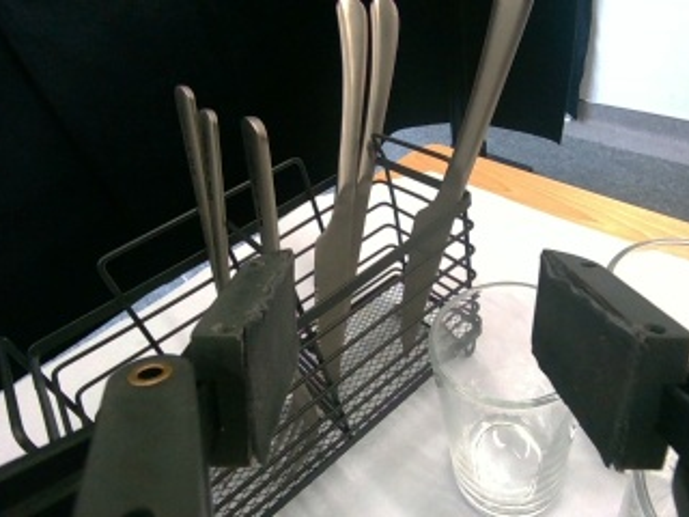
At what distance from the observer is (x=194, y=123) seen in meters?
0.203

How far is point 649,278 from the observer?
0.672 ft

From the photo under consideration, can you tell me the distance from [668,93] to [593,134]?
26.2cm

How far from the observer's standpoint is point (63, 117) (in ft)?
3.090

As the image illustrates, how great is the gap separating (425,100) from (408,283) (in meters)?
1.325

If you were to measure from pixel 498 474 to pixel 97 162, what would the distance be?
1039 millimetres

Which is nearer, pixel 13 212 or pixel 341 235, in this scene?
pixel 341 235

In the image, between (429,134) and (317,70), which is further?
(429,134)

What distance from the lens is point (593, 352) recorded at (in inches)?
3.07

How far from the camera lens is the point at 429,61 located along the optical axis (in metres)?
1.386

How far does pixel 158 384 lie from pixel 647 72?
74.47 inches

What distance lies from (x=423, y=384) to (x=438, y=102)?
1361 millimetres

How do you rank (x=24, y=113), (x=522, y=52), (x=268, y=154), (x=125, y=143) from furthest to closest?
(x=522, y=52) > (x=125, y=143) > (x=24, y=113) > (x=268, y=154)

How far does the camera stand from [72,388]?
0.367 m

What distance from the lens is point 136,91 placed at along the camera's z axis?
0.989 m

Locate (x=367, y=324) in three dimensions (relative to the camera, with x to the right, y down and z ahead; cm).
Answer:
(1.7, 4.7, 33.1)

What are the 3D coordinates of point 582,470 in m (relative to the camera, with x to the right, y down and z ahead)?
(0.124, 0.111, 0.234)

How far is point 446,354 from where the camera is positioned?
0.207 metres

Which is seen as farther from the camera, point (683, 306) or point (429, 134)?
point (429, 134)

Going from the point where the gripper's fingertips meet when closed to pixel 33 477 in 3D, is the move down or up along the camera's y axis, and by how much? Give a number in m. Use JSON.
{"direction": "down", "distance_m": 0.020}

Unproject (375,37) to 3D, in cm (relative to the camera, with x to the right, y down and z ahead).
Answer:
(1.8, -12.7, 26.7)

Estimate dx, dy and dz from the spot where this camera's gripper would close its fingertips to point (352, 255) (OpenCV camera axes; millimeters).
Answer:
(-11, -10, 159)

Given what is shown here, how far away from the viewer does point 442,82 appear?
1.441m

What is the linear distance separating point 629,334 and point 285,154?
1247 mm

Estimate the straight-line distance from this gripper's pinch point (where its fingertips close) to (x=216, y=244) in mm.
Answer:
134

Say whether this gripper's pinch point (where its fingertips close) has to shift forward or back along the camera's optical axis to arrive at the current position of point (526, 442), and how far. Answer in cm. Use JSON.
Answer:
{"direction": "forward", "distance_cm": 6.1}

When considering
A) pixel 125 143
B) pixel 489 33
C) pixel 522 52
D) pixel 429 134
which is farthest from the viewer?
pixel 429 134
